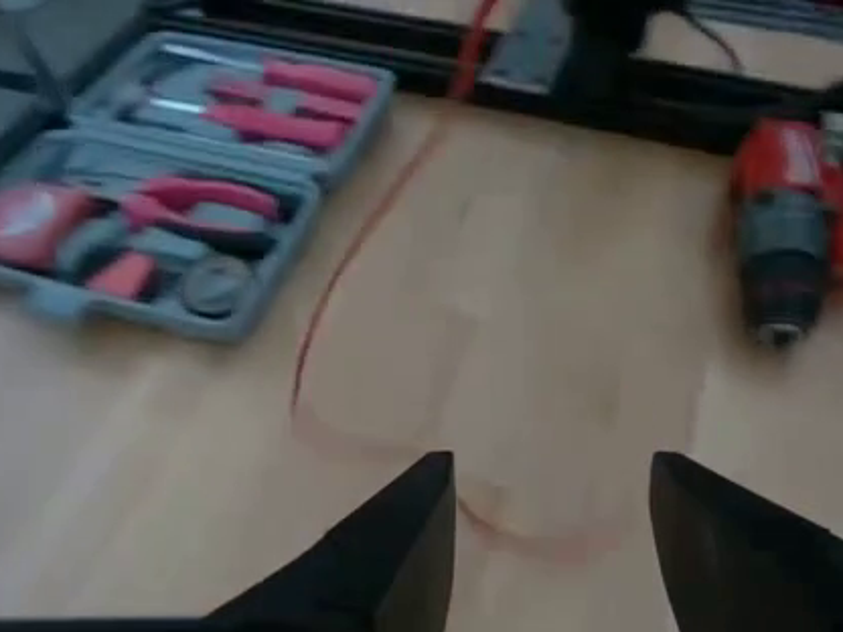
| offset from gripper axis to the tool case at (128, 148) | 25.6 cm to the left, 4.6 cm up. |
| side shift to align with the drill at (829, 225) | 18.1 cm to the right. |
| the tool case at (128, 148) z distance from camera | 43.5 cm. |
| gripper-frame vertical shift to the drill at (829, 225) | 0.5 cm up. |
